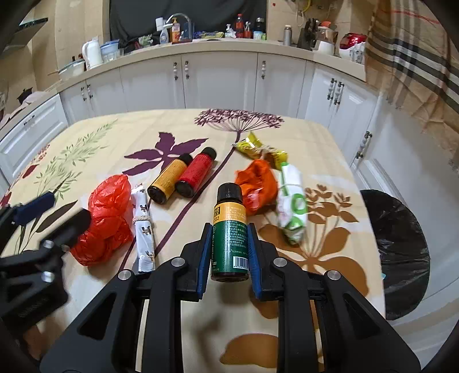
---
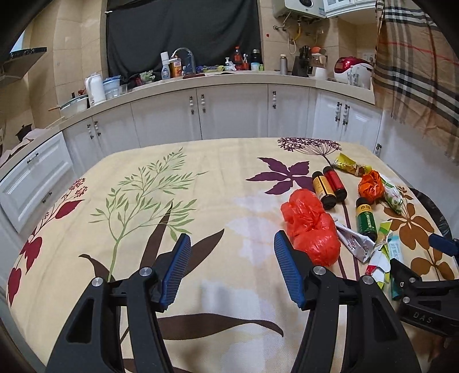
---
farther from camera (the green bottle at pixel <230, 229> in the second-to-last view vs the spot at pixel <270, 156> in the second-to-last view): spot at pixel <270, 156> in the second-to-last view
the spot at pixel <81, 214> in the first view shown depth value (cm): 9.3
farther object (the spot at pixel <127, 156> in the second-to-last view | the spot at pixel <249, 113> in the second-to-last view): spot at pixel <249, 113> in the second-to-last view
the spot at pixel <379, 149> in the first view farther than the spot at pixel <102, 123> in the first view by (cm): 7.6
